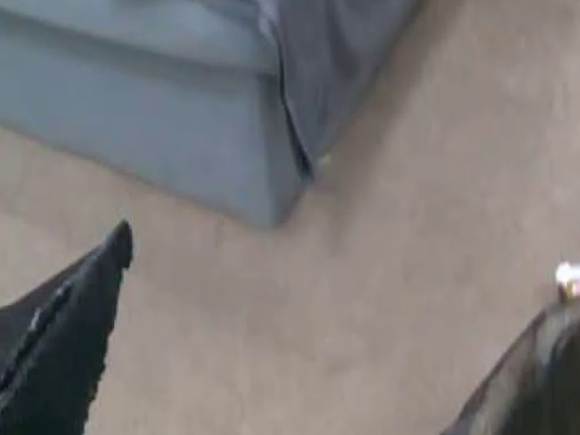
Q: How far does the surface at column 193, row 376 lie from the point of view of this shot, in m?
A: ~0.634 m
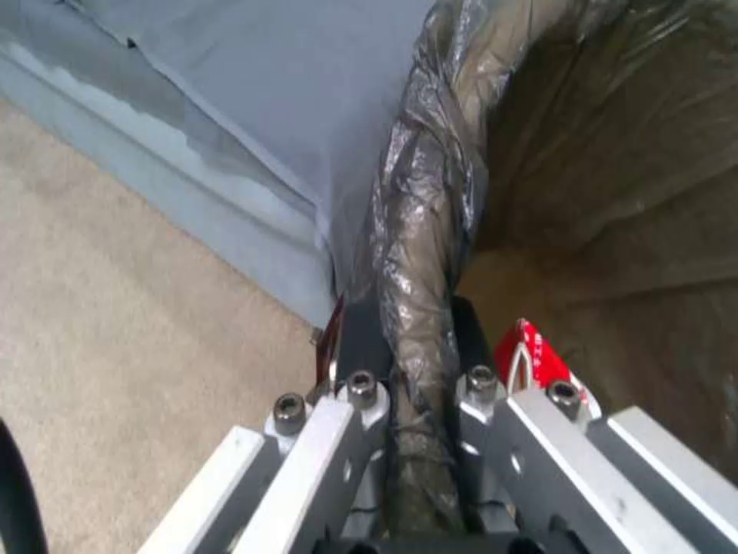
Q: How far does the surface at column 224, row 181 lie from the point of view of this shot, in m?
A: ~0.473 m
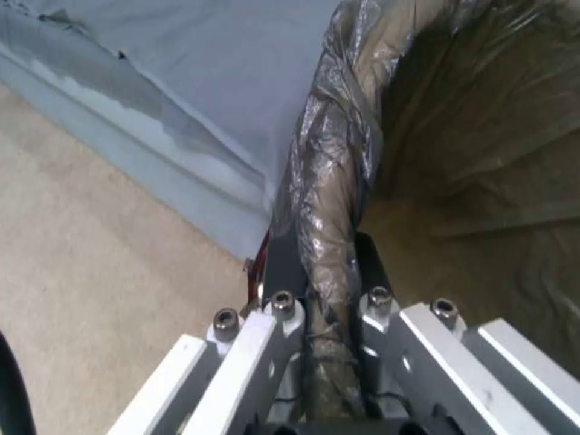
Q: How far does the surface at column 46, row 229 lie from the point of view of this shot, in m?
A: ~0.690 m
